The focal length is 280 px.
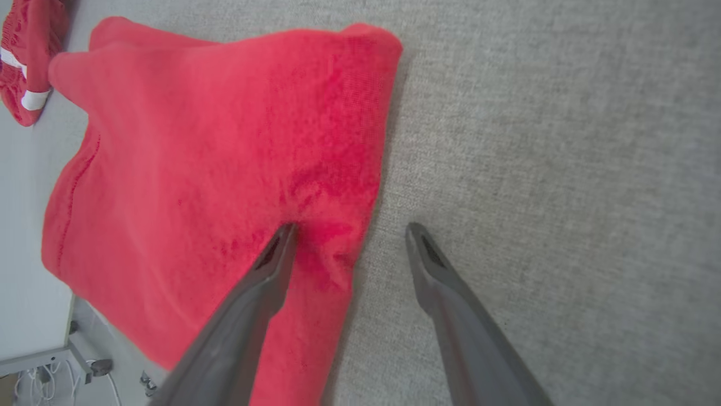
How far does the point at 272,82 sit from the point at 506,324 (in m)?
0.105

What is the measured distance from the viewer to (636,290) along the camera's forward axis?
64 mm

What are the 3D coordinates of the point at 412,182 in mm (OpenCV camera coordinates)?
(17, -6, 91)

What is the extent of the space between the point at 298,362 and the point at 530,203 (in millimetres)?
96

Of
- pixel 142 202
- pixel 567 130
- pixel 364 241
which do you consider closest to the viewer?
pixel 567 130

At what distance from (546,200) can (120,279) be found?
0.637 ft

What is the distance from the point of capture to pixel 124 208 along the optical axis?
138mm

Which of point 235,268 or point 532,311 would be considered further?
point 235,268

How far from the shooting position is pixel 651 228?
0.210ft

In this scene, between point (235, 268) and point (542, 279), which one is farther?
point (235, 268)

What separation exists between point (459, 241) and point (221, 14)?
0.160 m

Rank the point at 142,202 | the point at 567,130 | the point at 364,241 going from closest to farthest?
the point at 567,130, the point at 364,241, the point at 142,202

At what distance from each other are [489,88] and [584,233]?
0.048 m

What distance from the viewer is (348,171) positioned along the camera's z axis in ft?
0.311

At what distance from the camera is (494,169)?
0.080 m

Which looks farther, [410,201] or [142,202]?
[142,202]

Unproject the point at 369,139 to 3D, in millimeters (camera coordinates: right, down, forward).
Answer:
(3, -21, 94)

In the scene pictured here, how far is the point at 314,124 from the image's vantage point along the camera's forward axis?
9.3 cm

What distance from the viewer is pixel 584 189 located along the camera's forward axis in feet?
0.232

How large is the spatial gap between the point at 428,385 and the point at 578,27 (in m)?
0.112

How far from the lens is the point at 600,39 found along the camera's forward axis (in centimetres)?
7.1

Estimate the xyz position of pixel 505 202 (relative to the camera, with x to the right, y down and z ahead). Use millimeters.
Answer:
(42, 1, 79)

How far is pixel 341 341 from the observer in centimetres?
10.0
